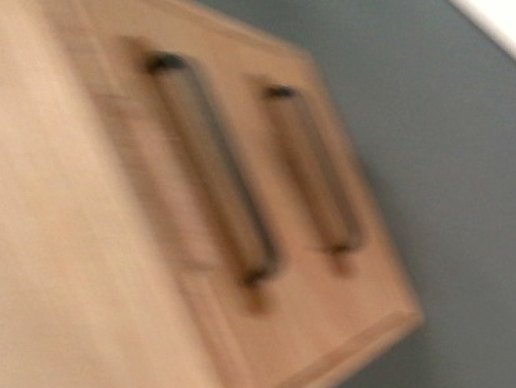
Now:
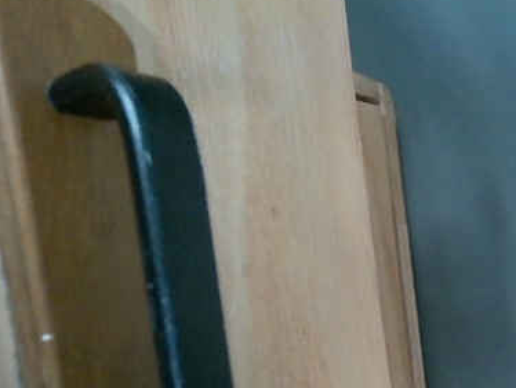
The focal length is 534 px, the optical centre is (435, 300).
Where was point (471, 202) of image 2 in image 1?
[380, 106]
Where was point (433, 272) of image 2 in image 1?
[369, 160]
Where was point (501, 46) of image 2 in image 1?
[372, 8]
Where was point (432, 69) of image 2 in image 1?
[333, 34]
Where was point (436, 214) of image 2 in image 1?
[361, 122]
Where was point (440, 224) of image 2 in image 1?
[365, 127]
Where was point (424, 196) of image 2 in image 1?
[349, 114]
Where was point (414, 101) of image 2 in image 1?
[326, 57]
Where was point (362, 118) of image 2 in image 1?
[299, 70]
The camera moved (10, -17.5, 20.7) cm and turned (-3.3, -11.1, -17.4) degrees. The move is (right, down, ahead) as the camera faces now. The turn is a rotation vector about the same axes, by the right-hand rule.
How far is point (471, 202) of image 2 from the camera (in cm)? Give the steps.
In image 1: (380, 106)
Lens distortion: small
Corrected for the turn = (380, 106) rotated by (3.3, 11.1, 17.4) degrees = (550, 77)
Shift in y = 77 - 202 = -125 px
Pixels from centre = 77 - 300 = -223 px
Depth = (focal length · move down - pixels from centre · move ahead) / shift = (534 · (-17.5) - (-223) · 20.7) / (-125) = (-9345 - (-4616.1)) / (-125) = -4728.9 / (-125) = 37.8 cm
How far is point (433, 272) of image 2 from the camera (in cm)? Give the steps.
In image 1: (369, 160)
Lens distortion: small
Corrected for the turn = (369, 160) rotated by (3.3, 11.1, 17.4) degrees = (522, 129)
Shift in y = 129 - 272 = -143 px
Pixels from centre = 129 - 300 = -171 px
Depth = (focal length · move down - pixels from centre · move ahead) / shift = (534 · (-17.5) - (-171) · 20.7) / (-143) = (-9345 - (-3539.7)) / (-143) = -5805.3 / (-143) = 40.6 cm
